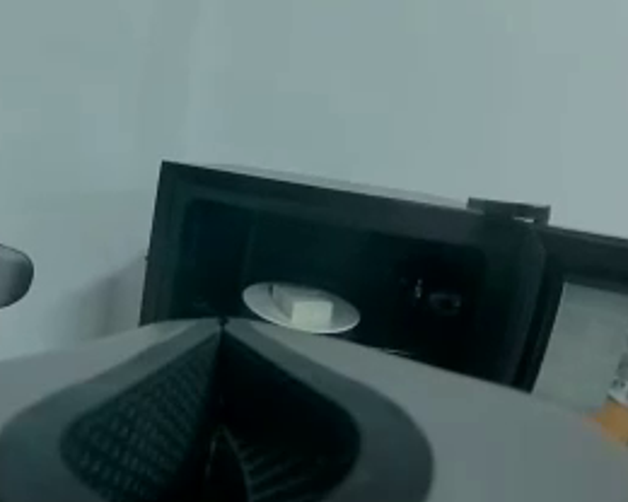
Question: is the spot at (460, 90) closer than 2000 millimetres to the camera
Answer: Yes.

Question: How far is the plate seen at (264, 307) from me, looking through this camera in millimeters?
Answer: 468 millimetres.

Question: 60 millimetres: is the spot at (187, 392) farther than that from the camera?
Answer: Yes.

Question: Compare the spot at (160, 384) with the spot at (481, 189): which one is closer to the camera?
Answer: The spot at (160, 384).

